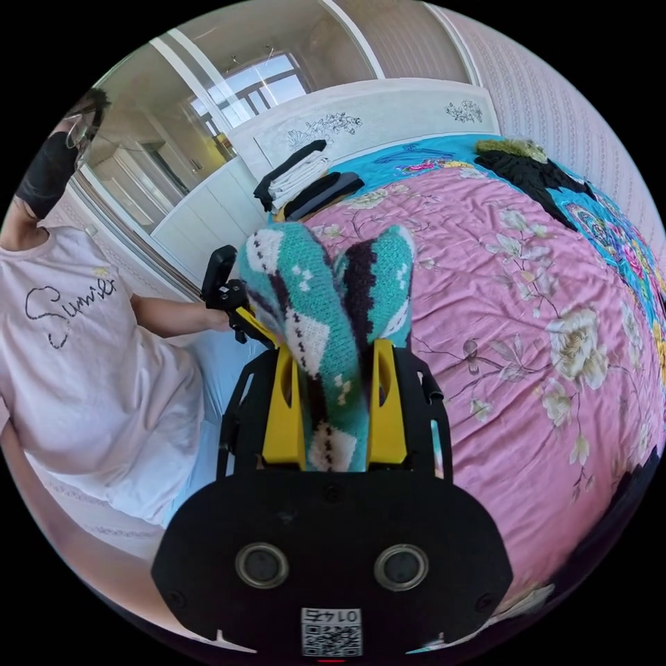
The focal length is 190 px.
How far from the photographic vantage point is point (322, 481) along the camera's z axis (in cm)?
4.7

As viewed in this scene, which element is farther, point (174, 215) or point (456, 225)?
point (174, 215)

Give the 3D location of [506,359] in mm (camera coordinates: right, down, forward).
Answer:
(264, 30, 223)

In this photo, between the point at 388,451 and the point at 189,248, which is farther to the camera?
the point at 189,248

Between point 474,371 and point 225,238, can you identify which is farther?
point 225,238

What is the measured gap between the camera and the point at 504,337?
0.24 meters

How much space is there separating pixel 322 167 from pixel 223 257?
0.64 m

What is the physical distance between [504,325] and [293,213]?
705 mm

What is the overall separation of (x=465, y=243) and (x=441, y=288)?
148 mm

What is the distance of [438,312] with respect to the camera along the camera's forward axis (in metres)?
0.30

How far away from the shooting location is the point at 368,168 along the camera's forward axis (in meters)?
0.73

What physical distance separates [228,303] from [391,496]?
1.039 ft

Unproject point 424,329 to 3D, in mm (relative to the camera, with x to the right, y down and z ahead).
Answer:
(151, -17, 296)

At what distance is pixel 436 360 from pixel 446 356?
0.02 metres

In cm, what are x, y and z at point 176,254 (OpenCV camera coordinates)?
(-109.4, -60.2, 104.6)

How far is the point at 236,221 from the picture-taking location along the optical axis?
1.06 m

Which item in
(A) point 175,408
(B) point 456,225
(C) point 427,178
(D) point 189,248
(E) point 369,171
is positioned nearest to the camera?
(A) point 175,408

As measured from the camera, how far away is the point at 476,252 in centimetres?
31.5

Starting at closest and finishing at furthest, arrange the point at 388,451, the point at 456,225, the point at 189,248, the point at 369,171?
1. the point at 388,451
2. the point at 456,225
3. the point at 369,171
4. the point at 189,248

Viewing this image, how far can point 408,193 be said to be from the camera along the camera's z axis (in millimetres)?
495

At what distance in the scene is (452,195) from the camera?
1.350 ft

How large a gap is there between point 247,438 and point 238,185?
138.2 cm

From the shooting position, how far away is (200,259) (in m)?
1.15
